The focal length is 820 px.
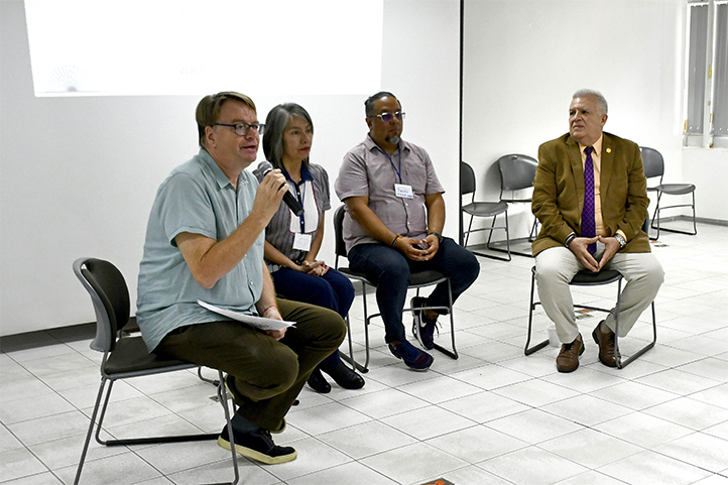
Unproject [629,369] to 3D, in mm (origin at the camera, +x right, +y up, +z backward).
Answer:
(1257, -601, -3889)

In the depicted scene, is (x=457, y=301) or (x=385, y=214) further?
(x=457, y=301)

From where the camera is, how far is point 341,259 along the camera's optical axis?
554 centimetres

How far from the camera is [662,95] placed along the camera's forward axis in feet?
27.8

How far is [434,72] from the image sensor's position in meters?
5.79

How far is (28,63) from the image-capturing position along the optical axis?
14.1 ft

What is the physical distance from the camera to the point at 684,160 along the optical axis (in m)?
8.70

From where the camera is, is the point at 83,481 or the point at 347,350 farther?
the point at 347,350

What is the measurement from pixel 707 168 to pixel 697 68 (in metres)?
1.06

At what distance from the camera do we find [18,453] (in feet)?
9.87

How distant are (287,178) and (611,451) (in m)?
1.74

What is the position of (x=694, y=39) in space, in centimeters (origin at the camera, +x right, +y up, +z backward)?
(342, 210, -850)

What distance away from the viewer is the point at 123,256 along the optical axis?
471cm

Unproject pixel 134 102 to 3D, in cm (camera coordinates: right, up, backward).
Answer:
(-129, 79, -462)

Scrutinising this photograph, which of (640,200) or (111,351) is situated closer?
(111,351)

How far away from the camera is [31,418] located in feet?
11.1

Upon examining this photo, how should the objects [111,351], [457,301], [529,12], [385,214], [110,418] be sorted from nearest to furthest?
[111,351], [110,418], [385,214], [457,301], [529,12]

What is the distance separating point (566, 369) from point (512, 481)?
1261 mm

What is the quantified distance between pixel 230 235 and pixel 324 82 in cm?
288

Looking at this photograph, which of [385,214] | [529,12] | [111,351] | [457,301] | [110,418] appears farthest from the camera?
[529,12]

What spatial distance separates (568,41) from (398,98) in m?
2.63

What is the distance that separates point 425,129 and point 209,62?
5.52 ft

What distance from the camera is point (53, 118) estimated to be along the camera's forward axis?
439 cm
